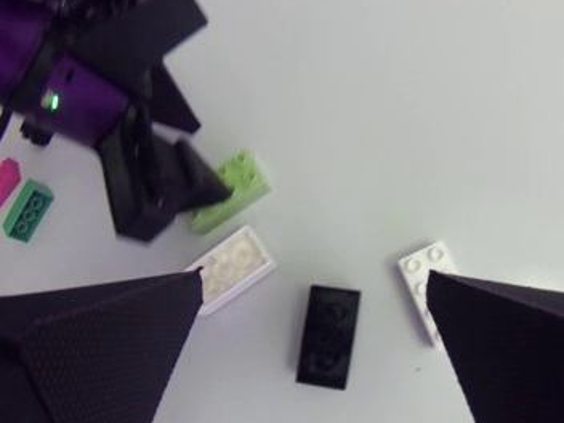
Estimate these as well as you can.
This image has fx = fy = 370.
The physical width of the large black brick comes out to 3.0 centimeters.
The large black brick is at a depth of 20.8 centimeters.
